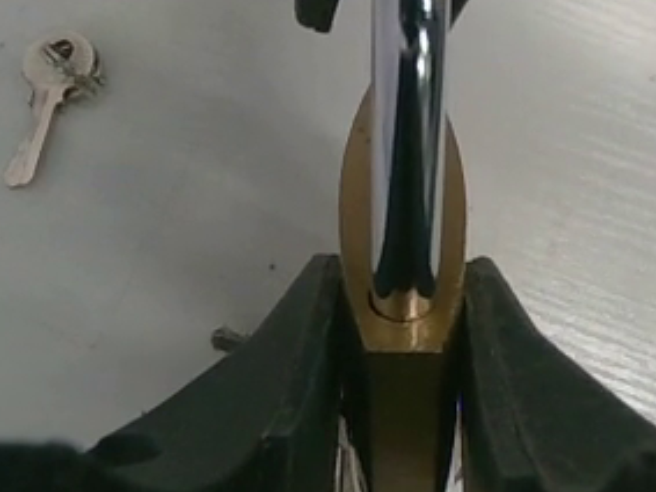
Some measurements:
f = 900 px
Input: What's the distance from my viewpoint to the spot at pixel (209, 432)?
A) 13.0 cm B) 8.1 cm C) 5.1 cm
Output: B) 8.1 cm
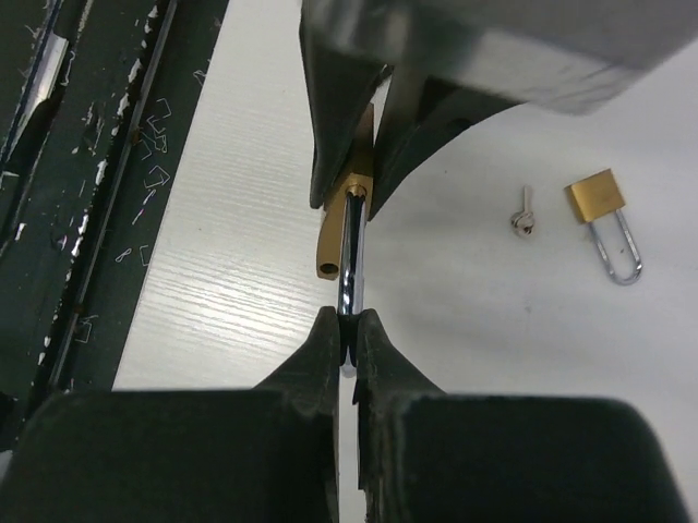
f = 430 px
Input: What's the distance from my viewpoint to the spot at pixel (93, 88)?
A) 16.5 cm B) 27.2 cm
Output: B) 27.2 cm
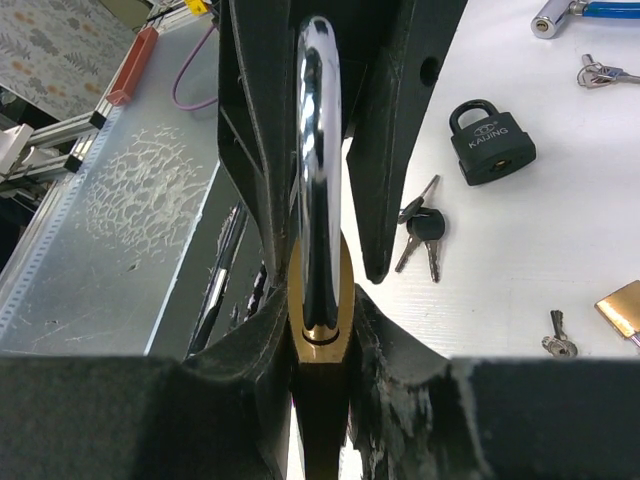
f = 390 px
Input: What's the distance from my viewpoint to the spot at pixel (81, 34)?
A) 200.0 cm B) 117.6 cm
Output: A) 200.0 cm
